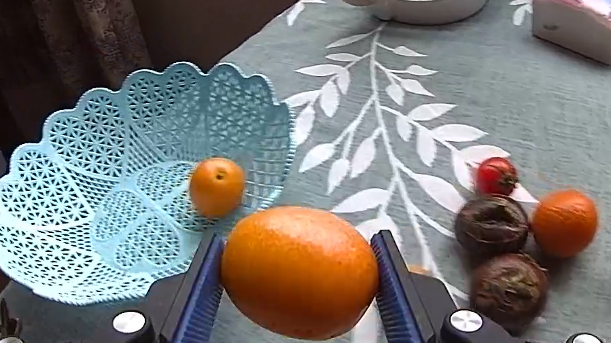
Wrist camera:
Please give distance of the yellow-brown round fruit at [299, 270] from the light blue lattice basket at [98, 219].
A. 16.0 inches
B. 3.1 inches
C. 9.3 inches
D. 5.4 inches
C. 9.3 inches

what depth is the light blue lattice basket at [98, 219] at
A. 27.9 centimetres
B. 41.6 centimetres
A. 27.9 centimetres

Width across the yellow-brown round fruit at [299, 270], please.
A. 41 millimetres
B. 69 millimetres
A. 41 millimetres

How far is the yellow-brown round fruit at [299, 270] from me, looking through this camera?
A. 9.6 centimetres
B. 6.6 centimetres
A. 9.6 centimetres

